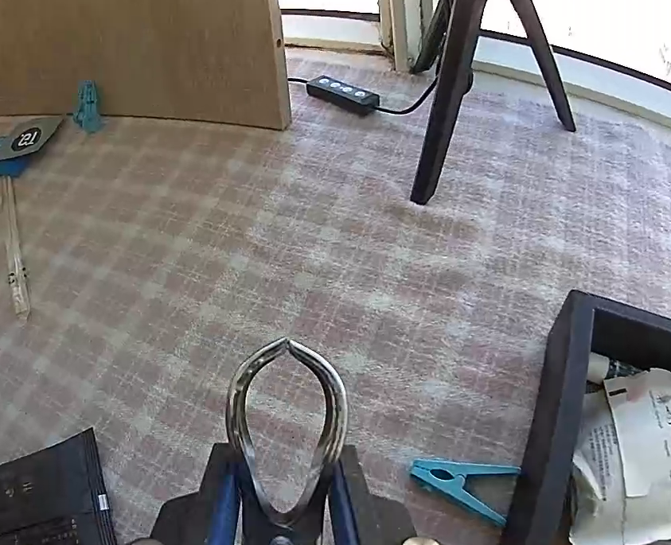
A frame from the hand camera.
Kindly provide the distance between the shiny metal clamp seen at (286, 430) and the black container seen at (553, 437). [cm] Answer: I get 13.6 centimetres.
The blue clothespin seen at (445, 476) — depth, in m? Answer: Approximately 0.221 metres.
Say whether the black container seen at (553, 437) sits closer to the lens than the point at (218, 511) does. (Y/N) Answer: N.
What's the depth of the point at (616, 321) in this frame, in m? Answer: 0.219 metres from the camera.
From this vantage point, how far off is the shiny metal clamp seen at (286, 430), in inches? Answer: I'd say 9.8 inches.
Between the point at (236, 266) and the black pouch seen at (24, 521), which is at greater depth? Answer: The more distant is the point at (236, 266).
